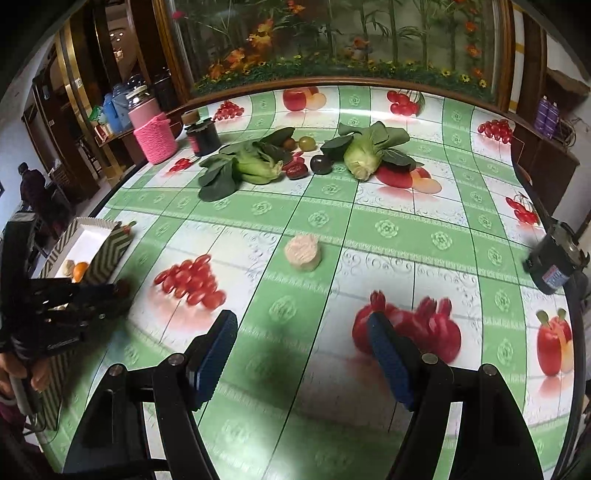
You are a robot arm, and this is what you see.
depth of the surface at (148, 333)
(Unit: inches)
6.6 in
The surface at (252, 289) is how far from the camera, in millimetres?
186 mm
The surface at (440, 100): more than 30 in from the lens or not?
no
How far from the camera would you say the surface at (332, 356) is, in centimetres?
14.6 cm
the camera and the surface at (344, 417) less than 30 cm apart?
yes
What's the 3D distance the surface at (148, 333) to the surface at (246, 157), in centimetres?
24.1 cm
